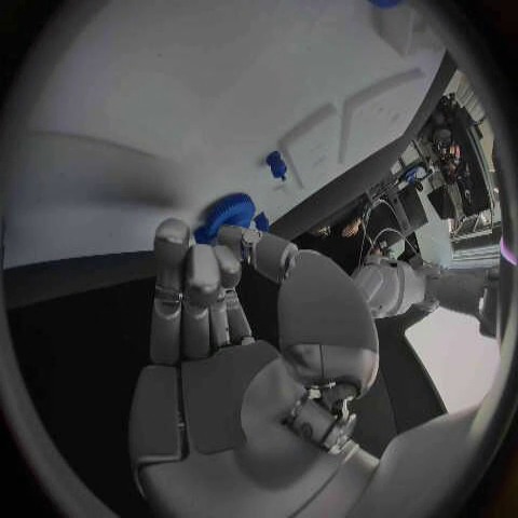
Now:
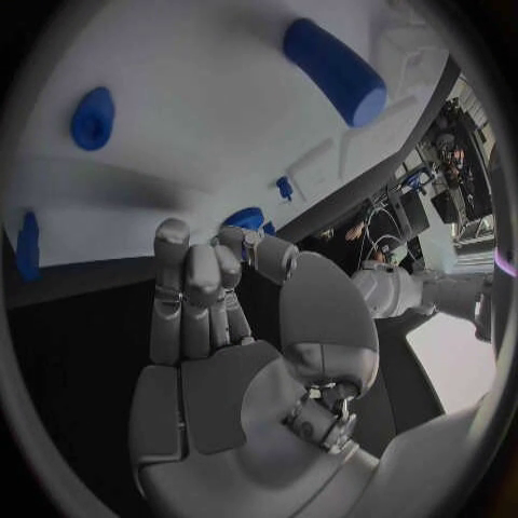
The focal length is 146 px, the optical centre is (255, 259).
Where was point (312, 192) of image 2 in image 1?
[309, 177]
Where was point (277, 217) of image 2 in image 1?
[271, 206]
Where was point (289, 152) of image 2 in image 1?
[281, 116]
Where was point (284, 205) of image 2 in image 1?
[278, 191]
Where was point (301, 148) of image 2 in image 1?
[296, 112]
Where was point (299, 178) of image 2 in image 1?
[294, 153]
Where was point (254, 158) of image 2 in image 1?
[234, 118]
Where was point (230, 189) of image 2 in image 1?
[208, 164]
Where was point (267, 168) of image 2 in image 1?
[253, 137]
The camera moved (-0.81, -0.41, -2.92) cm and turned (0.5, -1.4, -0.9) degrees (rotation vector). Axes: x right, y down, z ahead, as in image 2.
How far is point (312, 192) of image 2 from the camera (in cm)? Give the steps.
Match in image 1: (309, 177)
Lens distortion: too large to triangulate
Estimated depth ≈ 19.9 cm
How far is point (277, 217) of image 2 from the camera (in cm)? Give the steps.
Match in image 1: (271, 206)
Lens distortion: too large to triangulate
Estimated depth ≈ 24.2 cm
